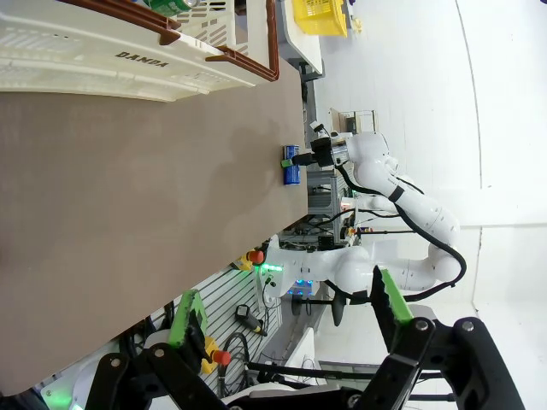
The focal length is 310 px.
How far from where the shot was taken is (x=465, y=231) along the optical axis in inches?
154.10

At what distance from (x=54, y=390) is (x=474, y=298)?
5150mm

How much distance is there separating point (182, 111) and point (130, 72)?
0.23m

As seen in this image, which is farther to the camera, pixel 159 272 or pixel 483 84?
pixel 483 84

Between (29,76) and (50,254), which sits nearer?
(29,76)

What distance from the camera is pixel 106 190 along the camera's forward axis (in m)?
0.39

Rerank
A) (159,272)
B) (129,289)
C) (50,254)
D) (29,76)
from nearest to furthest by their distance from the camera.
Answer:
1. (29,76)
2. (50,254)
3. (129,289)
4. (159,272)

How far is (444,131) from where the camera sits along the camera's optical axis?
3.80m

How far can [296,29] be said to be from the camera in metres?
1.34

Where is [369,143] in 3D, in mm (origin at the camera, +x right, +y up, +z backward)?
(296, 205, -919)

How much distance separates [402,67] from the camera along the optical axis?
3841 millimetres

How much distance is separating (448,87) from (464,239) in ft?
7.21

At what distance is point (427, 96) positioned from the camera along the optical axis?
3792 mm

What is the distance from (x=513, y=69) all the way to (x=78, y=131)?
16.322 feet

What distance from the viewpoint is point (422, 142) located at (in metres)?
3.97

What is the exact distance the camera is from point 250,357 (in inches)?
42.49

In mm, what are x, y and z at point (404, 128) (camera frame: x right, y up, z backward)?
(1850, 1156, -4040)

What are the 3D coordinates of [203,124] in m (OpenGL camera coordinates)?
(-0.142, 0.172, -0.597)

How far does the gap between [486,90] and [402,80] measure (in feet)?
4.18

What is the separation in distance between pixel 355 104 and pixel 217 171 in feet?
13.52

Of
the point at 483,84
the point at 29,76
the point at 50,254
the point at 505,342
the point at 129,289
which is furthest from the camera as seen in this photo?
the point at 483,84

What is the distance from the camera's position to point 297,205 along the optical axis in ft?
3.79

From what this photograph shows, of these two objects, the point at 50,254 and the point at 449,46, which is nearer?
the point at 50,254
